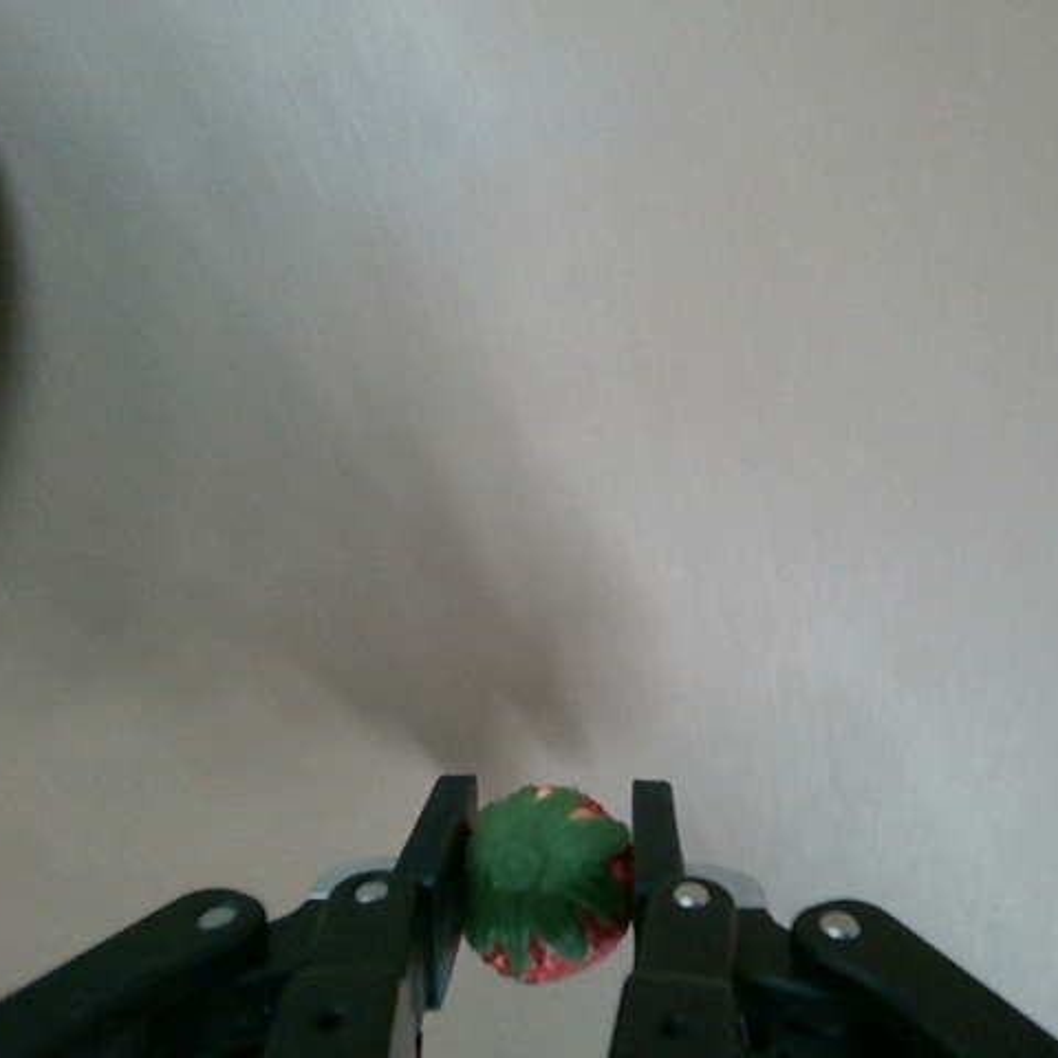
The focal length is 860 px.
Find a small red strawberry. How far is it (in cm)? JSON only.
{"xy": [547, 887], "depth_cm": 12.9}
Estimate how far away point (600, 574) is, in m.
0.186
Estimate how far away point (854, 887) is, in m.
0.199
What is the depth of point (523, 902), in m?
0.129
